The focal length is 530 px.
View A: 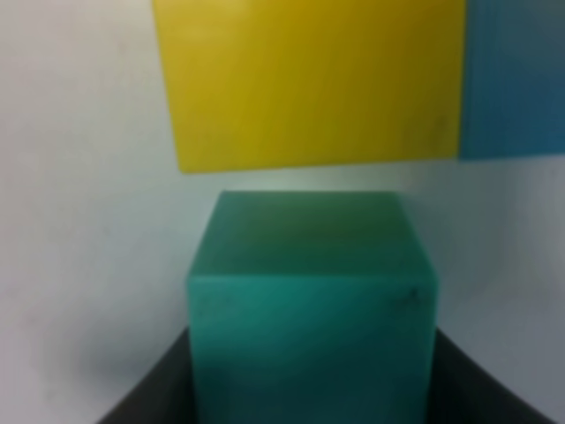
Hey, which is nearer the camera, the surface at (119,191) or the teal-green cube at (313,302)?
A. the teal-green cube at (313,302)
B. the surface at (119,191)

A

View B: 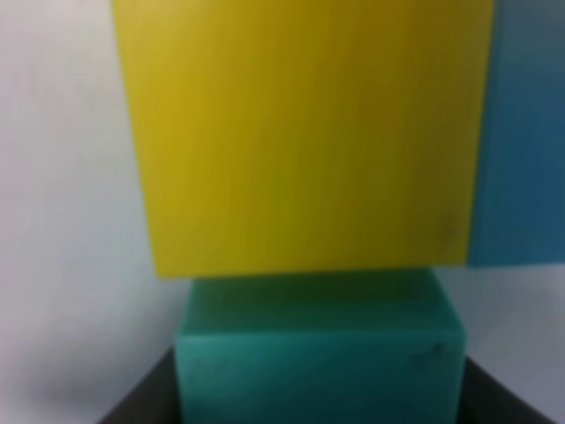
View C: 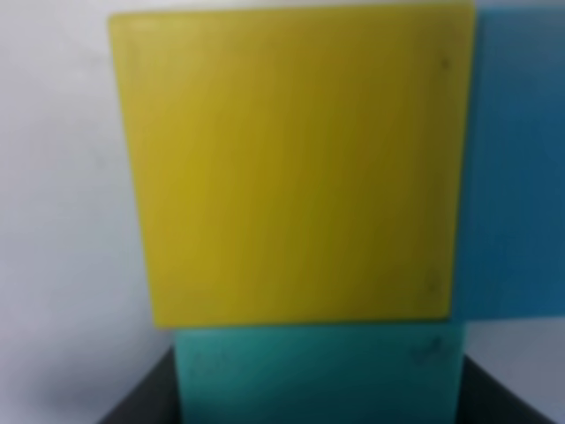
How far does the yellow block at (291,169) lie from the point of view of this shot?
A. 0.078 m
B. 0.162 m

A

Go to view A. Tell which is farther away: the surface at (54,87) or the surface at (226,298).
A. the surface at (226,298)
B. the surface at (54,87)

B

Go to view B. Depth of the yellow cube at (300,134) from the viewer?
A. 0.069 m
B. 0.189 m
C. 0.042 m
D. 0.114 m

A

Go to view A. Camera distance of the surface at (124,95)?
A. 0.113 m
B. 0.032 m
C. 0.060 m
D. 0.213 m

A

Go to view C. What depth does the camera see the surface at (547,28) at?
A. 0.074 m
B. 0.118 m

A

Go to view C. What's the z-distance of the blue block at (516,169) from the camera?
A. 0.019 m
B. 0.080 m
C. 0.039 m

B

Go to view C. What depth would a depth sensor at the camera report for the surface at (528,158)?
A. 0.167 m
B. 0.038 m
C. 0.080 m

C

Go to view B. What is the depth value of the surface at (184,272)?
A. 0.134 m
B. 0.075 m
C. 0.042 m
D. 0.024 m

B

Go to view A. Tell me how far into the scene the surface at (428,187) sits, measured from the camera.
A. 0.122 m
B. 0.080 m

A

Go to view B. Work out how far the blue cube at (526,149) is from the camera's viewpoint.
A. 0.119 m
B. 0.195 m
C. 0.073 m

C

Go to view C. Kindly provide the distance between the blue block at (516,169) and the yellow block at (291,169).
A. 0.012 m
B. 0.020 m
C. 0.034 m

C

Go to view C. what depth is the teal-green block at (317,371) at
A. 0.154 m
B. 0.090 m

B

